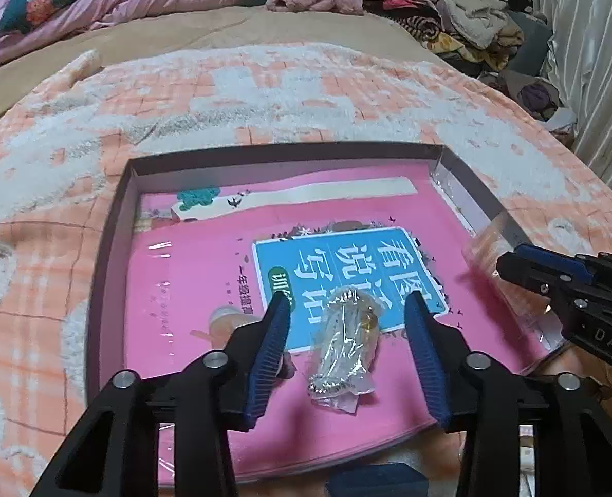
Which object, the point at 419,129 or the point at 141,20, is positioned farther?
the point at 141,20

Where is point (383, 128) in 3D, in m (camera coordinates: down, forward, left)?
(-0.156, 0.381, -0.098)

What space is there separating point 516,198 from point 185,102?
0.436 metres

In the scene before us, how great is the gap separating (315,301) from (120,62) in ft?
2.217

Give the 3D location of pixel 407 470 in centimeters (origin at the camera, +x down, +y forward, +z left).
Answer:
(11.3, 12.5, -4.6)

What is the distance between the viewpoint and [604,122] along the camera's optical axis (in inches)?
36.39

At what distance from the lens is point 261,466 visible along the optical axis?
13.4 centimetres

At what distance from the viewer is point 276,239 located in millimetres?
228

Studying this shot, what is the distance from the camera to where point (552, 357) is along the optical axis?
176 millimetres

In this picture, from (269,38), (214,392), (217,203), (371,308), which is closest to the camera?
(214,392)

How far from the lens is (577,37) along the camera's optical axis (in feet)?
3.012

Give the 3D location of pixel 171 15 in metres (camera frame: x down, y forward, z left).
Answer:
(-0.877, 0.900, 0.559)

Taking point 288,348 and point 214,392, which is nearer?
point 214,392

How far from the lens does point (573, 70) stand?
3.428 feet

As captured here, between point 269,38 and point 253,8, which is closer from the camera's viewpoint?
point 269,38

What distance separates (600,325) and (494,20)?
1.811 meters

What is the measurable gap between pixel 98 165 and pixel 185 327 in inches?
8.18

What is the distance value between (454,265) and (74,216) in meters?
0.314

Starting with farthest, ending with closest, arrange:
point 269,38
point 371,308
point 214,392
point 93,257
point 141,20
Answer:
point 141,20, point 269,38, point 93,257, point 371,308, point 214,392

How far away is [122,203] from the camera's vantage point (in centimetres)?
20.6

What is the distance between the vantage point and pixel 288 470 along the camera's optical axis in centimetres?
10.7

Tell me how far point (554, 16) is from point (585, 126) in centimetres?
69.7

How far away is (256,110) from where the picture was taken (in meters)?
0.368
